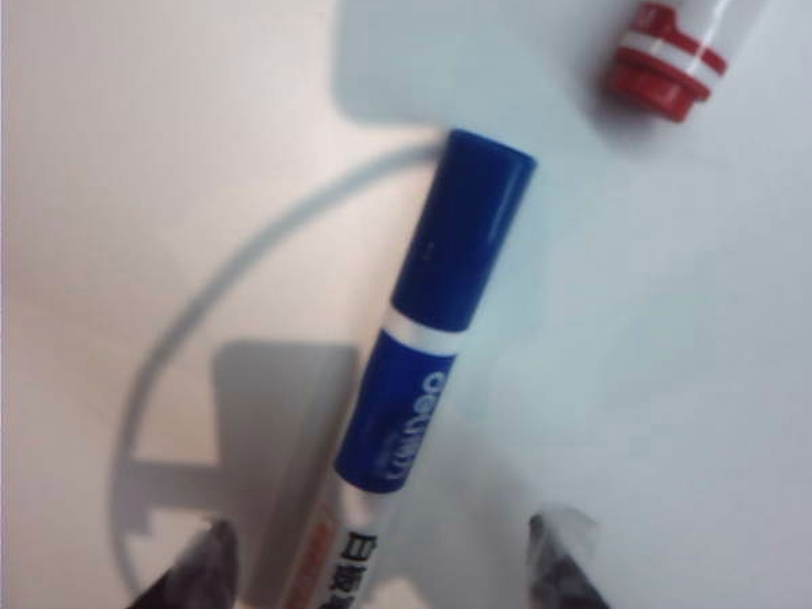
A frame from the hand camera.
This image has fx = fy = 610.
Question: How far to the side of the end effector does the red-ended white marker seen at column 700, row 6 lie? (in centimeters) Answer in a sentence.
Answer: My estimate is 4.4 centimeters to the right.

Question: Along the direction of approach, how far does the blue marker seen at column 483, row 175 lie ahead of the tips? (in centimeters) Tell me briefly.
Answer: Approx. 2.8 centimeters.

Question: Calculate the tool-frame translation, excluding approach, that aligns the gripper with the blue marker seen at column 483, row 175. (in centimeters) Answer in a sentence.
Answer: It's 1.5 centimeters to the right and 4.6 centimeters up.

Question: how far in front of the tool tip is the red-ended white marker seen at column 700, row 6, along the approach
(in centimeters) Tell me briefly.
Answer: Around 3.1 centimeters to go.

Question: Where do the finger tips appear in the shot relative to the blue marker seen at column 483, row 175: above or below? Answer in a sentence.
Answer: In the shot, the finger tips are below the blue marker seen at column 483, row 175.

